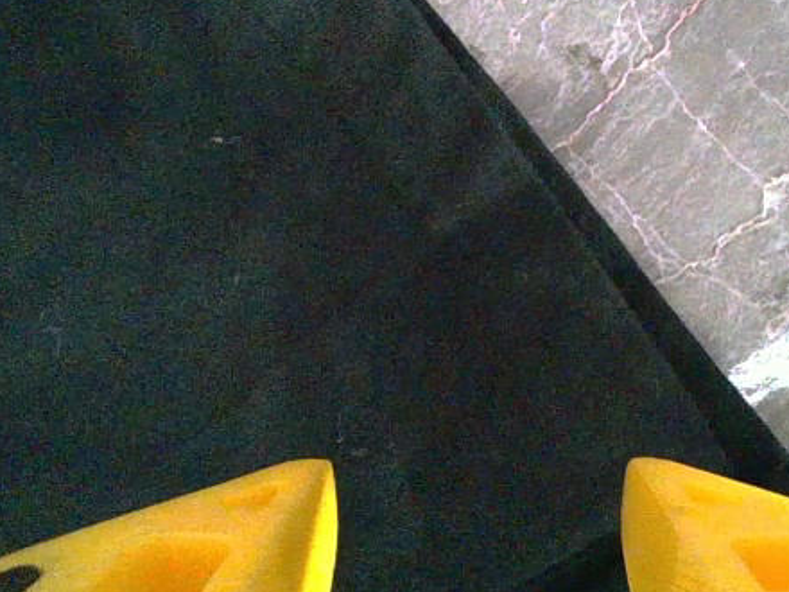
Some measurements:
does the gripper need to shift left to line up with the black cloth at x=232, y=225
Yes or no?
Yes.
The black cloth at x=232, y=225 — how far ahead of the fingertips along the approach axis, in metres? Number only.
0.038
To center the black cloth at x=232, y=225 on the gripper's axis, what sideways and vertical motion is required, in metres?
0.042 to the left and 0.021 up
